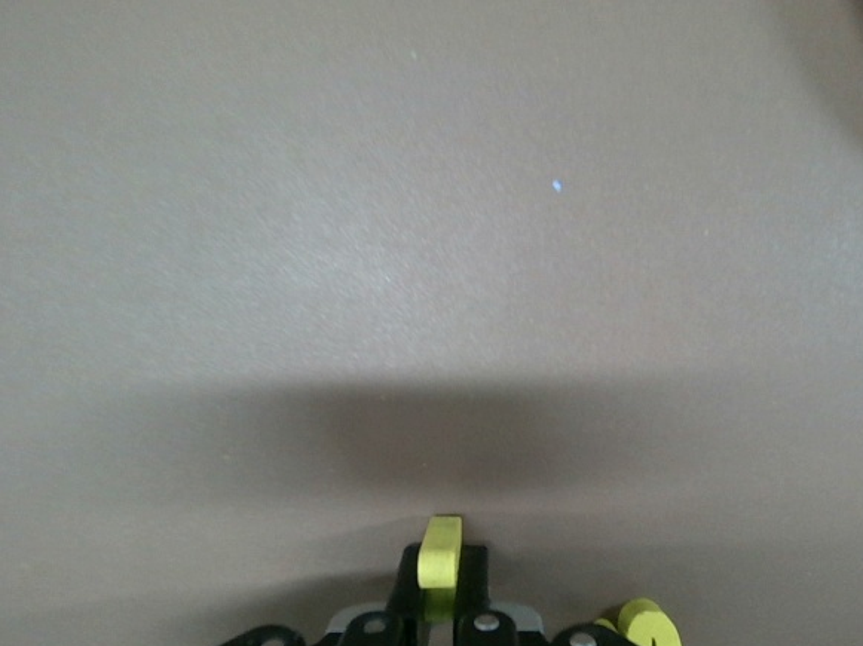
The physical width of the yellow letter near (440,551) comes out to 0.010 m.
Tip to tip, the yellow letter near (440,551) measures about 0.029 m.
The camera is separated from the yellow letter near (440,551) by 0.139 m.
